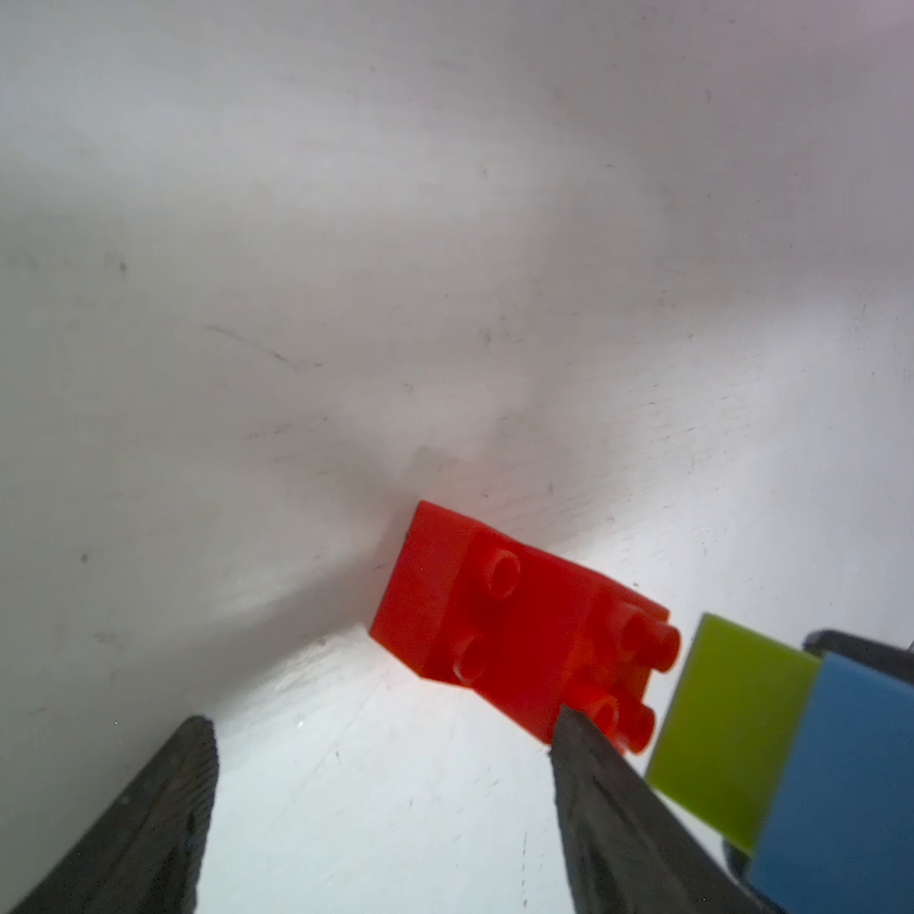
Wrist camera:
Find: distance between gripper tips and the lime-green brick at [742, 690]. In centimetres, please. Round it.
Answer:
7 cm.
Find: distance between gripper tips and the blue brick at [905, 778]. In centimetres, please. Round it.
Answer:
8 cm.
